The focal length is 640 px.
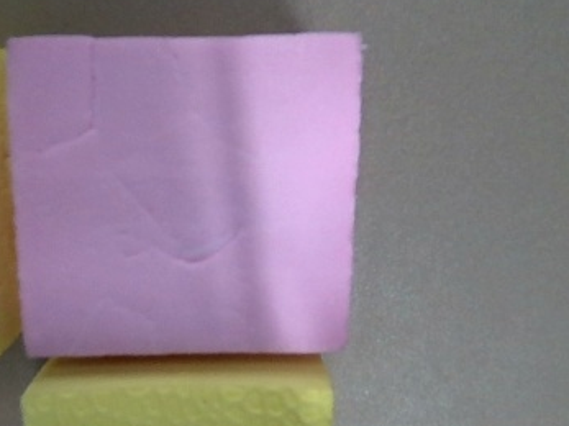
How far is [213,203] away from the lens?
115 millimetres

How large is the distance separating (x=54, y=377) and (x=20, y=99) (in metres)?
0.052

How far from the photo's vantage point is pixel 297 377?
0.389 ft

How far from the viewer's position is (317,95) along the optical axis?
0.379 feet

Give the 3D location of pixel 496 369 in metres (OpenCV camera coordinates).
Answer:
(0.062, 0.046, 0.189)

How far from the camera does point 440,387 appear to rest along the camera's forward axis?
0.189 metres

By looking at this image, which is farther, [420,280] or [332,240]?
[420,280]

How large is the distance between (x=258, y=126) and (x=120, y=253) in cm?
3.4

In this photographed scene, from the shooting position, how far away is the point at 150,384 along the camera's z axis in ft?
0.371

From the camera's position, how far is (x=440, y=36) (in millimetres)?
174

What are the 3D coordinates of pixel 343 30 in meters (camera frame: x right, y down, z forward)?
(0.015, -0.048, 0.171)

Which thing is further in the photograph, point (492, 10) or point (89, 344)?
point (492, 10)

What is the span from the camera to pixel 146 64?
112mm

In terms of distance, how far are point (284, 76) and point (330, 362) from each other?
0.099 metres

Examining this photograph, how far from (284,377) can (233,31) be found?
0.094 meters

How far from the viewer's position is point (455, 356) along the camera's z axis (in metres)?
0.188

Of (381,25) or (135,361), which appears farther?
(381,25)

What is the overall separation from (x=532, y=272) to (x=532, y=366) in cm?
2.8

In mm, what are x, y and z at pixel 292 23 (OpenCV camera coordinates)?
(2, -50, 170)

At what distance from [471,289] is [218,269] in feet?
0.312

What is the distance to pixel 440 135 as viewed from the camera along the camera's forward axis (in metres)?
0.178
